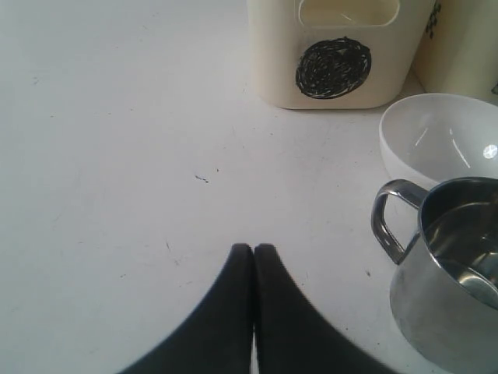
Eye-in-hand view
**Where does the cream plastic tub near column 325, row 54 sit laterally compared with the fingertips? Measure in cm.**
6.6 to the right

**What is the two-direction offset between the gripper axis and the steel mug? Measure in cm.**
8.6 to the right, 4.4 down

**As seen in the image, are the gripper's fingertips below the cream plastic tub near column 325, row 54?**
yep

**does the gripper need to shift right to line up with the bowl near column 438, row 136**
yep

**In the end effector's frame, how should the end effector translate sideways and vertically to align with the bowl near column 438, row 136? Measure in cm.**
16.9 to the right, 2.2 down

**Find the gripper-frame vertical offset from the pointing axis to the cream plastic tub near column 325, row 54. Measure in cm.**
4.8 up

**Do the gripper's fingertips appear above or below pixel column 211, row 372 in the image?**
above

